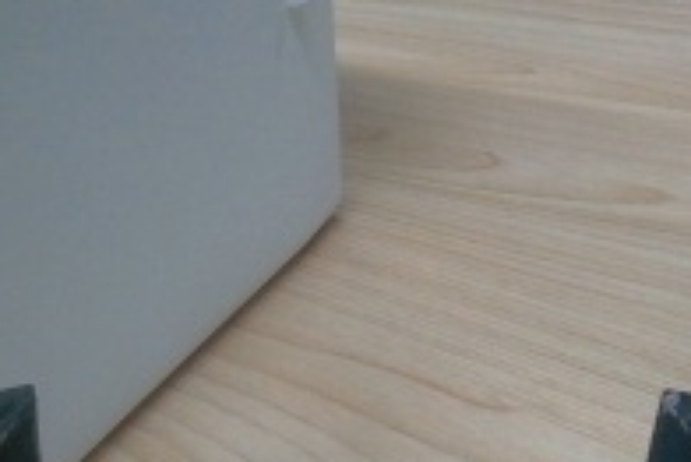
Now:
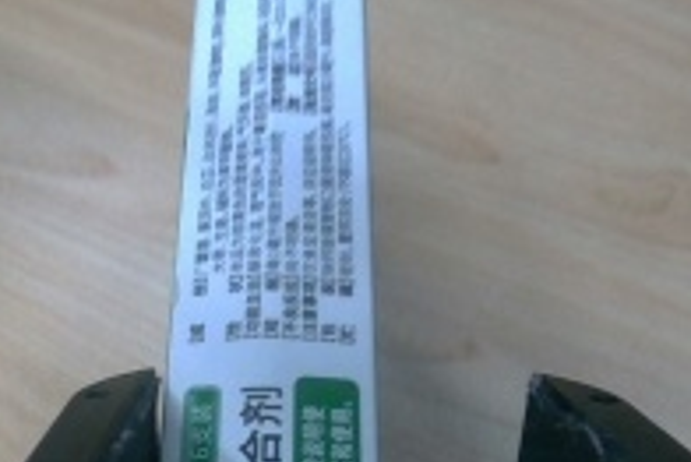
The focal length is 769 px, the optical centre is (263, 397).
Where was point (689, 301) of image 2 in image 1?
out of view
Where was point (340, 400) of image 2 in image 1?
moved
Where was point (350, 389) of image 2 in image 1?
moved
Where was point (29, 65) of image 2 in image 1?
[533, 132]
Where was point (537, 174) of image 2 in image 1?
out of view
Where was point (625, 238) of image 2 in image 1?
out of view
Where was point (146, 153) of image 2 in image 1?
out of view
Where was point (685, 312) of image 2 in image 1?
out of view
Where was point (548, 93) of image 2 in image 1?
out of view
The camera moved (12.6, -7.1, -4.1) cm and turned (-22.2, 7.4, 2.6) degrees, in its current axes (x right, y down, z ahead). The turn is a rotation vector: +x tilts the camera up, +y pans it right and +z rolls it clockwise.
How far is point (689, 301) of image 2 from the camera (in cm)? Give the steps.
Same point in image 1: out of view, so can't triangulate
Depth ~ 19.9 cm
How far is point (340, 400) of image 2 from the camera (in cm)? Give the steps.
Same point in image 1: it moved, so can't triangulate
Depth ~ 9.6 cm
